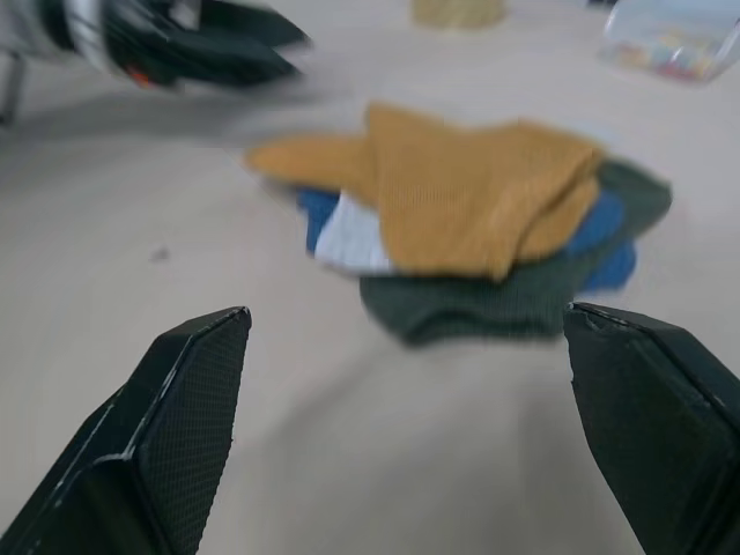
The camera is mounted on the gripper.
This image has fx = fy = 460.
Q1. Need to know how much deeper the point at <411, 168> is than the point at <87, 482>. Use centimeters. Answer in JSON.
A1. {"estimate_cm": 16.2}

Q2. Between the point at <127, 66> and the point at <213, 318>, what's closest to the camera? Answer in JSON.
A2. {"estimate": "point at <213, 318>"}

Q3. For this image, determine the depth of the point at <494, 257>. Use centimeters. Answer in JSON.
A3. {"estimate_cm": 17.4}

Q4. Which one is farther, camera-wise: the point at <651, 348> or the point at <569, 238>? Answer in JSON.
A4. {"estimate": "point at <569, 238>"}

